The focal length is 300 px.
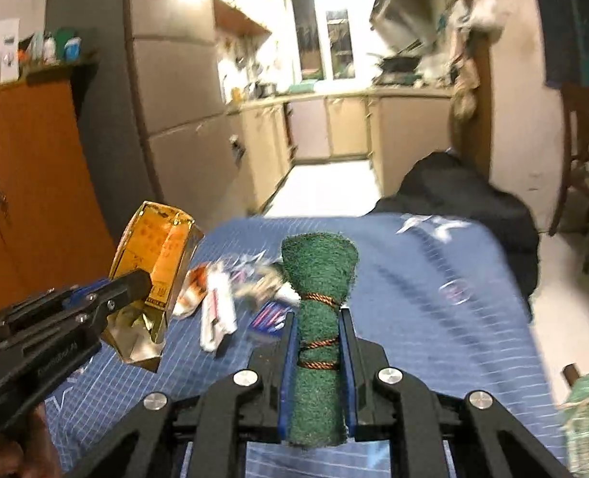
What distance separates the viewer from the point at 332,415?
0.278ft

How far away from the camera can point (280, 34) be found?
2.941 m

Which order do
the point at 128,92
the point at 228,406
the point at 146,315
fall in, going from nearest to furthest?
the point at 228,406 → the point at 146,315 → the point at 128,92

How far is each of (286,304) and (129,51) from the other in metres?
0.933

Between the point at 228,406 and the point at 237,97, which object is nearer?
the point at 228,406

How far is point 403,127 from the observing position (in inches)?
60.14

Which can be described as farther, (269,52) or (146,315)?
(269,52)

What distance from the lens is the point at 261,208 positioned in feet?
7.110

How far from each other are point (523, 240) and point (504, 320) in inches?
41.32

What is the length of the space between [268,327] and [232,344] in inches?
2.29

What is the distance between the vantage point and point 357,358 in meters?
0.083

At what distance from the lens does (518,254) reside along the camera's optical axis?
3.355 ft

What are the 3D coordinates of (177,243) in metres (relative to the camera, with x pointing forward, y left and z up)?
(0.190, 0.080, -0.002)

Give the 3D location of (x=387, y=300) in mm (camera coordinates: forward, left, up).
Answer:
(371, -122, -81)

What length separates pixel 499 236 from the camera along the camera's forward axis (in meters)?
1.006

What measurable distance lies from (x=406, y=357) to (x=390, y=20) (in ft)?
9.142

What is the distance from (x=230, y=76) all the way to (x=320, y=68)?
1.149 m

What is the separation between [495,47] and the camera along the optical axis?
3.106 feet

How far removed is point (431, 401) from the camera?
5.9 centimetres

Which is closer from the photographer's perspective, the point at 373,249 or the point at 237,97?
the point at 373,249

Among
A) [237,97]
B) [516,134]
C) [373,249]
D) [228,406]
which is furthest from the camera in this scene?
[237,97]

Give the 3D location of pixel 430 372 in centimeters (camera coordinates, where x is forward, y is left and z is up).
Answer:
(25.9, -13.8, -13.8)

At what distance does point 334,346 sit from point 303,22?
12.741 feet
